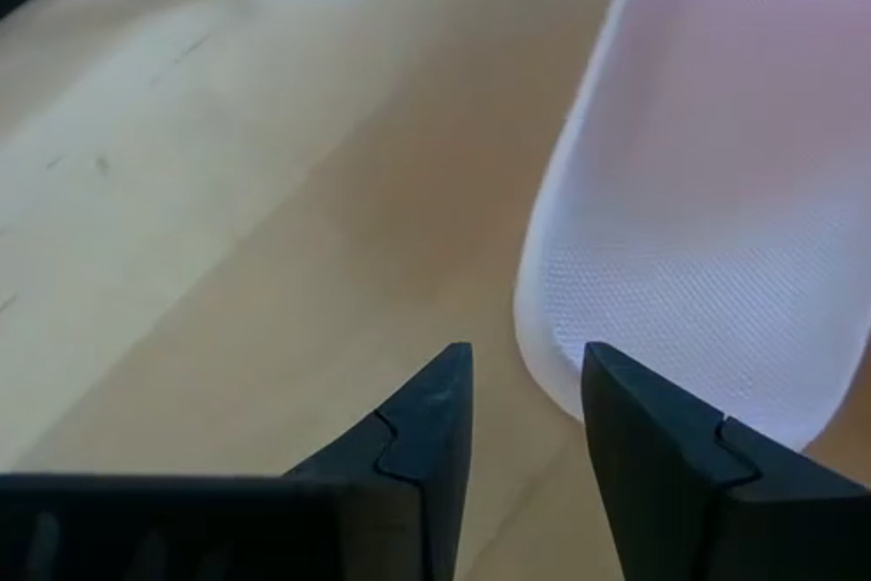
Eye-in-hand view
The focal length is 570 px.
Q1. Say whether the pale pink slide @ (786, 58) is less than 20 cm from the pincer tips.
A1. yes

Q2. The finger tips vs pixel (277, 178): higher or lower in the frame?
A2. lower

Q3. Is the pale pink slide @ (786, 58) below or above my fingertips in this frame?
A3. above

